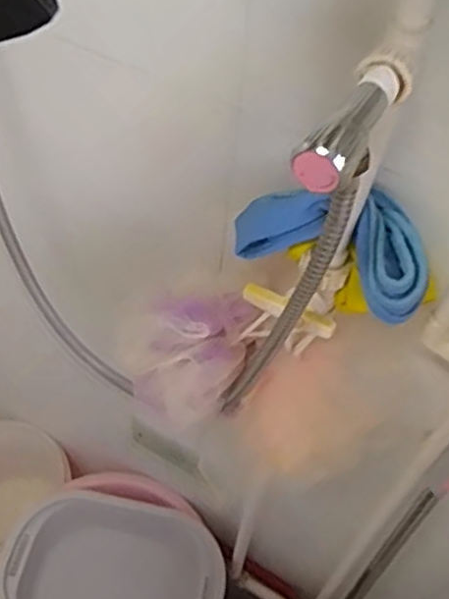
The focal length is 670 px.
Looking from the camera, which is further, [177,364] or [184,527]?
[184,527]

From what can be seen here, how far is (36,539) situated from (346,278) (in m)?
0.83

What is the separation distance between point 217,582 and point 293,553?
137 mm

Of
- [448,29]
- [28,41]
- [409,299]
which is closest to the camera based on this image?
[448,29]

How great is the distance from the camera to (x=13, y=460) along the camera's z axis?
1.39 metres

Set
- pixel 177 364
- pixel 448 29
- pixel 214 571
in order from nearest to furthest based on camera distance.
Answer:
pixel 448 29 → pixel 177 364 → pixel 214 571

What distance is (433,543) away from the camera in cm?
83.2

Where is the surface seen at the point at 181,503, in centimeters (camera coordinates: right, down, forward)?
(-7.3, 34.1, 114.6)

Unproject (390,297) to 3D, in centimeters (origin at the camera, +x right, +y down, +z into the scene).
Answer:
(11.8, -0.2, 48.8)

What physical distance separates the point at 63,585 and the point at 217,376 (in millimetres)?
709

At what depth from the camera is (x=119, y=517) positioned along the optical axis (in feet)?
3.80

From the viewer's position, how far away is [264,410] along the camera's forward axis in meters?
0.59

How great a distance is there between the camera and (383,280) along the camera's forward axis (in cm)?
48.5

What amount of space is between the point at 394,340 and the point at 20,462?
104.5 centimetres

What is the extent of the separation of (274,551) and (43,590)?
38.1 centimetres

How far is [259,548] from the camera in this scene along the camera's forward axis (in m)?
1.16

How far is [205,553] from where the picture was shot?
1109mm

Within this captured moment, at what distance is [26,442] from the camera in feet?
4.57

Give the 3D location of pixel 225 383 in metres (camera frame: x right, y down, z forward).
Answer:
(0.000, 0.071, 0.575)

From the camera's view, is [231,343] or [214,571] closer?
[231,343]

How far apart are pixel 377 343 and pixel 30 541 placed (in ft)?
2.58

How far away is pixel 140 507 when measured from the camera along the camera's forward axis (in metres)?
1.16

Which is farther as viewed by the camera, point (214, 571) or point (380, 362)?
point (214, 571)
